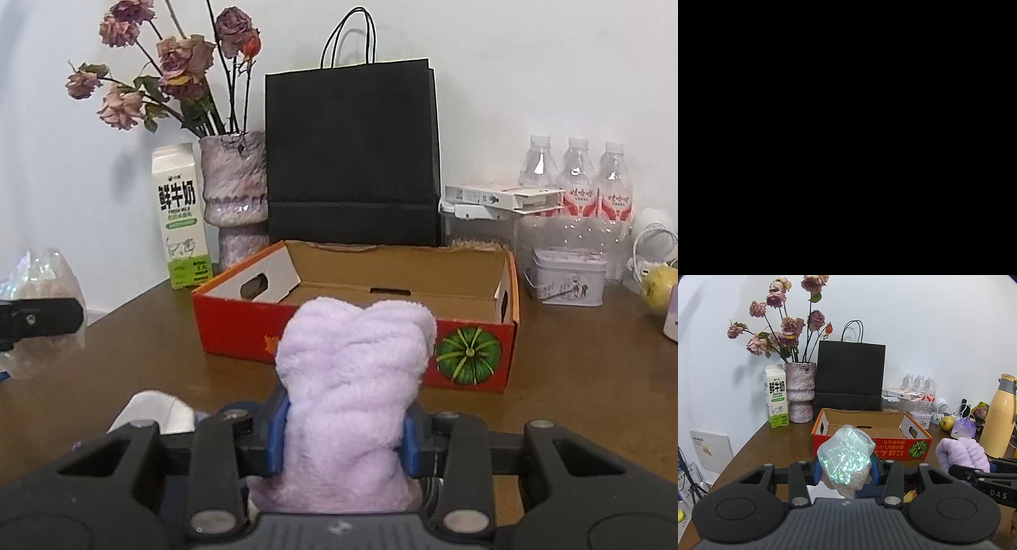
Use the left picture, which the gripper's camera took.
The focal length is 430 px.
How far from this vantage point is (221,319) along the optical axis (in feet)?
1.423

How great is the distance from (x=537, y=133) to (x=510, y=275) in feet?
0.958

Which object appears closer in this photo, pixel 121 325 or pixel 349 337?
pixel 349 337

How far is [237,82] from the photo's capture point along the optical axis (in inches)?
28.09

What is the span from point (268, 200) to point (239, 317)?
27.7 cm

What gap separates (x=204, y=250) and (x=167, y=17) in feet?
1.642

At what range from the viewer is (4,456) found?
0.908ft

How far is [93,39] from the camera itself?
77.2 centimetres

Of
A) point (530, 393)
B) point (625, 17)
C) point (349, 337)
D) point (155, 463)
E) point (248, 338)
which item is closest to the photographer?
point (155, 463)

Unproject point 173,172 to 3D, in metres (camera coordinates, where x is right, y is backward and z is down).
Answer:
(-0.259, -0.628, -0.162)

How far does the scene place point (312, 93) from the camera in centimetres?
58.0

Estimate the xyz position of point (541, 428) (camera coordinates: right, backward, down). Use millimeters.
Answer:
(45, -83, 34)

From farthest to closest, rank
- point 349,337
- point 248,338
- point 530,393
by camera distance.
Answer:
point 248,338 > point 530,393 > point 349,337

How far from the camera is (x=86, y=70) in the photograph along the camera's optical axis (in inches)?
23.24

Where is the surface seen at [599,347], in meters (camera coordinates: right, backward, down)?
(0.292, -0.414, 0.079)

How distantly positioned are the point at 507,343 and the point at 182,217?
52.3 centimetres

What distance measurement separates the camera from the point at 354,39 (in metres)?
0.634

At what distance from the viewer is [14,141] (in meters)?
0.949

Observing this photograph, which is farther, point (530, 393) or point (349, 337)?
point (530, 393)

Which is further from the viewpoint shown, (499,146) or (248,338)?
(499,146)

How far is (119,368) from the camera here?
43.5 centimetres

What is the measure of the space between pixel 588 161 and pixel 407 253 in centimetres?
32.3

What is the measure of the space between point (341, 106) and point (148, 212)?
20.46 inches
